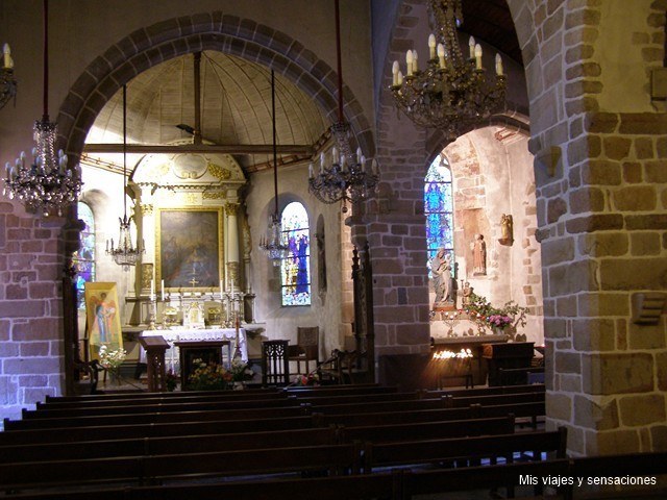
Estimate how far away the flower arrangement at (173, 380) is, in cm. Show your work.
Edges: (170, 369), (172, 391)
True span ≈ 34.1 cm
Span in the image = √((172 - 170)² + (391 - 369)²) = 22 px
Focal length ≈ 760 px
Depth = focal length × true span / span in the image = 760 × 34.1 / 22 = 1178.0 cm
